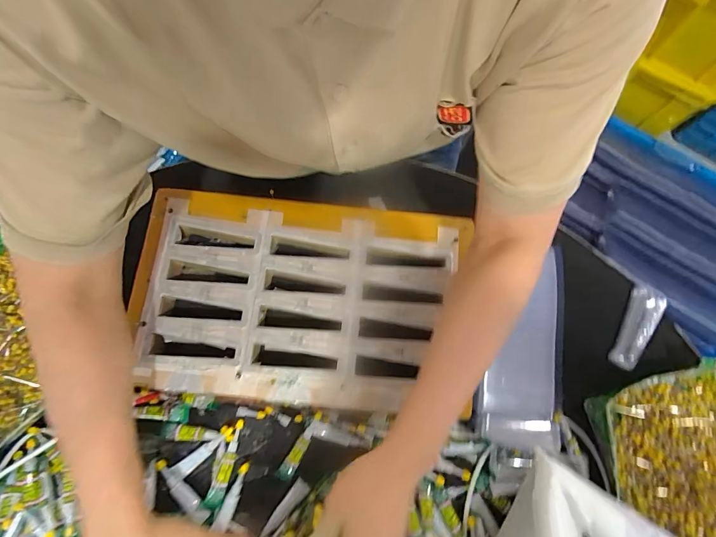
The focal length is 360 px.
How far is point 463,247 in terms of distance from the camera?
41.8 centimetres

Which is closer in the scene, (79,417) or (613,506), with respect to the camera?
(79,417)

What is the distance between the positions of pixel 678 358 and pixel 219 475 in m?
0.535

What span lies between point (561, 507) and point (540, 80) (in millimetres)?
345

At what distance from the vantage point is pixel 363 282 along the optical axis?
406mm

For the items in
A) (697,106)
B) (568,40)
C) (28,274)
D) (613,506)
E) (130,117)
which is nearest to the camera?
(568,40)

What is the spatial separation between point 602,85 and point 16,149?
0.348m

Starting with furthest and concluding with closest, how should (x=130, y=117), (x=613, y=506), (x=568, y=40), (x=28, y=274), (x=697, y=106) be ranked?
(x=697, y=106), (x=613, y=506), (x=28, y=274), (x=130, y=117), (x=568, y=40)

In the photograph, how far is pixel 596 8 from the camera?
0.173 meters

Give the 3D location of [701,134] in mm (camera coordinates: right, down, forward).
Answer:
(638, -248, 661)

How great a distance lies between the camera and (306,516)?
0.362 m

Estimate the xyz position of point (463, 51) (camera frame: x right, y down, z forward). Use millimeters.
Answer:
(62, -128, 211)

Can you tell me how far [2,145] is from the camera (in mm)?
211

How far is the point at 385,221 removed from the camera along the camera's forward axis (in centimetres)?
42.3

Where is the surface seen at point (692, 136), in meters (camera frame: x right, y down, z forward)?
(0.632, -0.249, 0.673)

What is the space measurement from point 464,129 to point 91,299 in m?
0.330

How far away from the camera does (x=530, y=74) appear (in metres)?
0.213

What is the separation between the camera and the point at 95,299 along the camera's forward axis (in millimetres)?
290

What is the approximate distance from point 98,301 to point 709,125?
95.6cm

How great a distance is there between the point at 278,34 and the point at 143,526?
391 mm

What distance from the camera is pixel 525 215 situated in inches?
10.95

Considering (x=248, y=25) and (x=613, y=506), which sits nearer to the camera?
(x=248, y=25)
